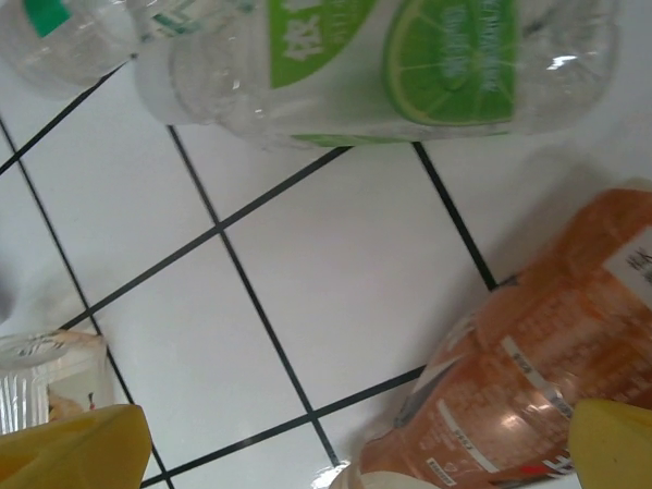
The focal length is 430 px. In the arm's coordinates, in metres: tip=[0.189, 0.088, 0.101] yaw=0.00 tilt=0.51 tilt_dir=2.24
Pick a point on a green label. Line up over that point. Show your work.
Green label: at (310, 32)
Going straight down, the gripper lands at: (428, 331)
Gap right in the picture ≈ -0.024 m
Gap up in the picture ≈ 0.100 m
Picture right, in the arm's axes = (cos(yaw), sin(yaw)) = (cos(0.00), sin(0.00)) = (1.000, 0.000)
Picture up, in the arm's axes = (-sin(yaw), cos(yaw)) = (0.000, 1.000)
Move = gap right · picture right + gap up · picture up = -0.024 · (1.000, 0.000) + 0.100 · (0.000, 1.000) = (-0.024, 0.100) m
Target = tip + move = (0.189, 0.088) + (-0.024, 0.100) = (0.165, 0.188) m
Length of the move = √((-0.024)² + 0.100²) = 0.103 m
Already lined up (within 0.02 m)? 0.103 ≥ 0.02, so no
